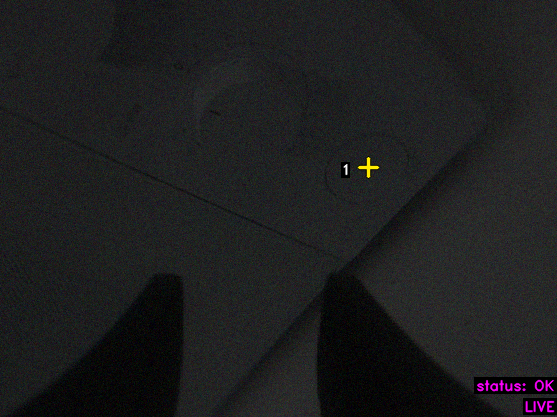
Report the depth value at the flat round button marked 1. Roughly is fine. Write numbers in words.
Nine inches.
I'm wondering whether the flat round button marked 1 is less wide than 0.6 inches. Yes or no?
No.
